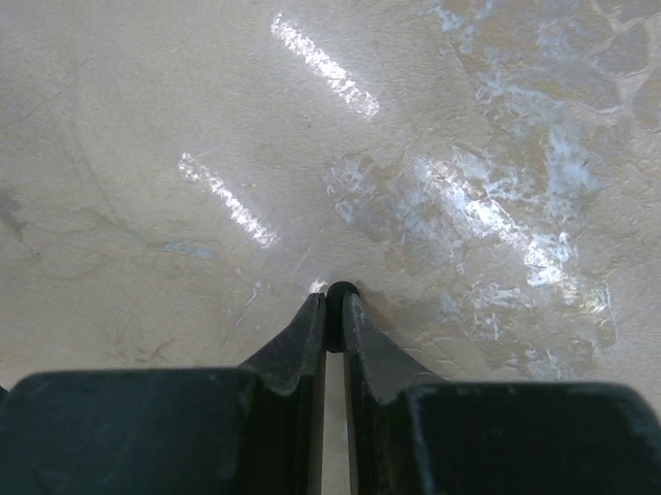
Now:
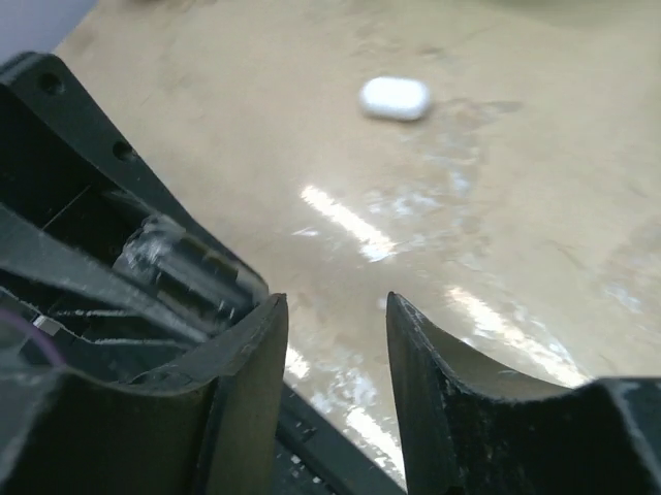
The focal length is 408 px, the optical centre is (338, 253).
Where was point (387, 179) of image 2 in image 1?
[387, 138]
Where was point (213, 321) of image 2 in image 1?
moved
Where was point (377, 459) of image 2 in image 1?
out of view
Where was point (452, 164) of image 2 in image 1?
[561, 117]
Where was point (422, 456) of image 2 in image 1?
on the gripper
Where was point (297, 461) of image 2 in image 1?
out of view
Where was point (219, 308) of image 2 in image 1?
moved
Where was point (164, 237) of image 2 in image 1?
moved
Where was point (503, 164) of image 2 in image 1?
out of view
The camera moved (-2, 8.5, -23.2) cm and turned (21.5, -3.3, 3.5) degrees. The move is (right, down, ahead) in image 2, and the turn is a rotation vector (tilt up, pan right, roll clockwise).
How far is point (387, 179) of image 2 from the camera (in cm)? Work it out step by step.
Match in image 1: (387, 138)
Lens distortion: small
With the camera's turn undone = (387, 138) rotated by (-21.5, 3.3, -3.5) degrees = (407, 290)
Disparity in y = 290 - 179 = 111 px
Pixels from centre = 290 - 253 = 37 px
Depth = (focal length * move down - pixels from centre * move ahead) / disparity = (408 * 8.5 - 37 * (-23.2)) / 111 = (3468 - (-858.4)) / 111 = 4326.4 / 111 = 39.0 cm
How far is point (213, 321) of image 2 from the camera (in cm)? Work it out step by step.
Match in image 1: it moved, so can't triangulate
Depth: about 15.5 cm
